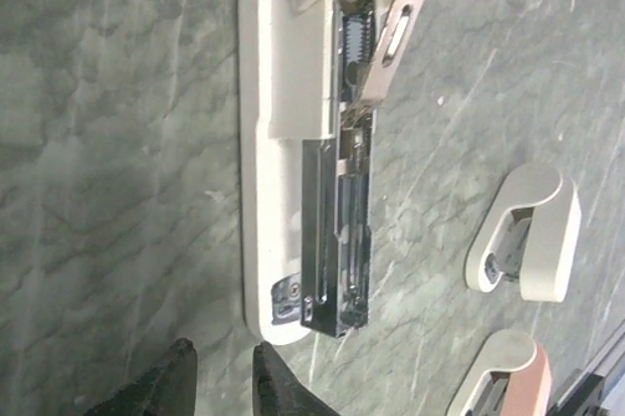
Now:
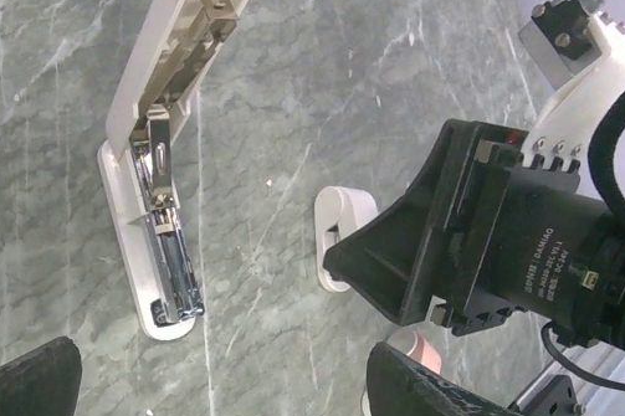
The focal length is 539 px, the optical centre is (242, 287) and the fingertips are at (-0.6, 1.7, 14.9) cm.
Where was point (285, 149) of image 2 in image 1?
[469, 50]
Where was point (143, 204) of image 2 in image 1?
[328, 111]
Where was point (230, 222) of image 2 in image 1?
[385, 156]
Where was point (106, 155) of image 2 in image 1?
out of view
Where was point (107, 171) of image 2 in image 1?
[260, 28]
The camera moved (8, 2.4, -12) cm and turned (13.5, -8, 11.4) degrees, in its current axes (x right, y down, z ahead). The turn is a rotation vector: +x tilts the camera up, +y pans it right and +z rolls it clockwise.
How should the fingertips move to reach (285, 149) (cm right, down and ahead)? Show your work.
In image 1: (469, 50)
Lens distortion: small
Corrected for the turn = (469, 50) rotated by (-13.5, 8, -11.4) degrees = (500, 134)
Shift in x = 500 - 285 = 215 px
Pixels from centre = 500 - 242 = 258 px
Depth = (focal length * move right - pixels from centre * move ahead) / shift = (539 * 8 - 258 * (-12)) / 215 = (4312 - (-3096)) / 215 = 7408 / 215 = 34.5 cm
Right of the camera = (x - centre x) * depth / focal length = (285 - 242) * 34.5 / 539 = 2.8 cm
Down from the camera = (y - centre y) * depth / focal length = (149 - 287) * 34.5 / 539 = -8.8 cm
From the fingertips = (right, down, depth) - fingertips = (2.8, -8.8, 34.5) - (-0.6, 1.7, 14.9) = (3.4, -10.5, 19.6) cm
Between the fingers? no
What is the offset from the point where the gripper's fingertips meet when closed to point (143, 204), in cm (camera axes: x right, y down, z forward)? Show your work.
In image 1: (328, 111)
Lens distortion: small
Corrected for the turn = (328, 111) rotated by (-13.5, 8, -11.4) degrees = (377, 220)
Shift in x = 377 - 143 = 234 px
Pixels from centre = 377 - 242 = 135 px
Depth = (focal length * move right - pixels from centre * move ahead) / shift = (539 * 8 - 135 * (-12)) / 234 = (4312 - (-1620)) / 234 = 5932 / 234 = 25.4 cm
Right of the camera = (x - centre x) * depth / focal length = (143 - 242) * 25.4 / 539 = -4.7 cm
Down from the camera = (y - centre y) * depth / focal length = (204 - 287) * 25.4 / 539 = -3.9 cm
From the fingertips = (right, down, depth) - fingertips = (-4.7, -3.9, 25.4) - (-0.6, 1.7, 14.9) = (-4.1, -5.6, 10.5) cm
Between the fingers? no
